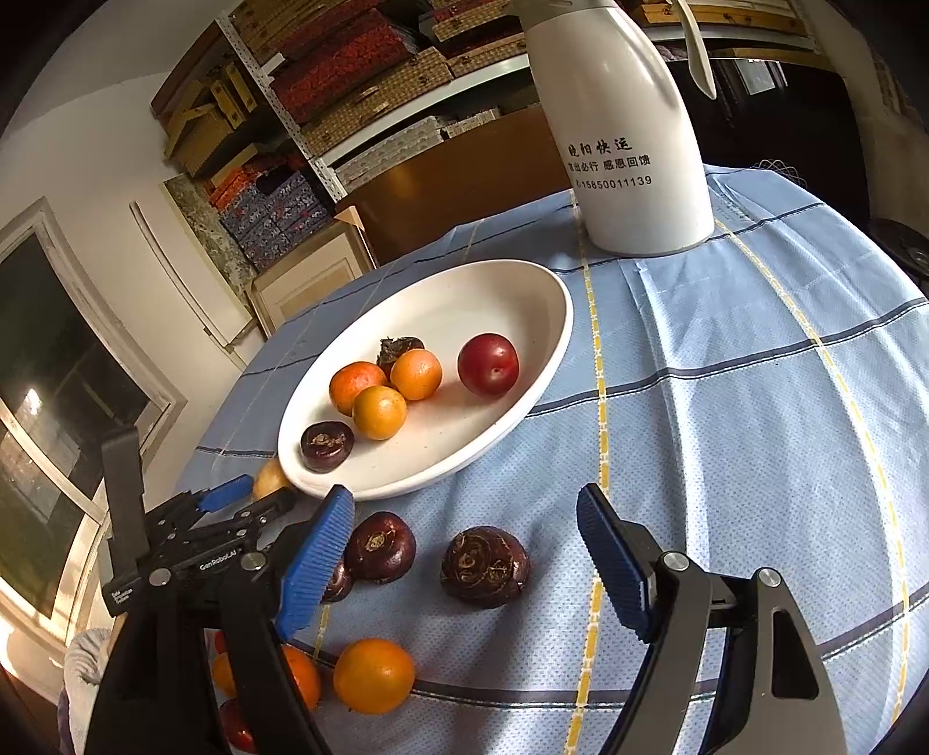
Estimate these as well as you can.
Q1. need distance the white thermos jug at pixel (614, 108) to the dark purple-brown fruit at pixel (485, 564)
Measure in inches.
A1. approx. 12.7 inches

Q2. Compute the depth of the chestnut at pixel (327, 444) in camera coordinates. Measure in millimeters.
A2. approx. 245 millimeters

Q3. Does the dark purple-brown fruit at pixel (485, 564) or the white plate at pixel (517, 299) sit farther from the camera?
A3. the white plate

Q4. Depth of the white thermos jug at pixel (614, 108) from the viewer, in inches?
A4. approx. 7.7 inches

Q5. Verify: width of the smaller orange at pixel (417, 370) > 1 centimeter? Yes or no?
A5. yes

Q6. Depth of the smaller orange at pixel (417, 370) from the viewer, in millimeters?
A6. approx. 246 millimeters

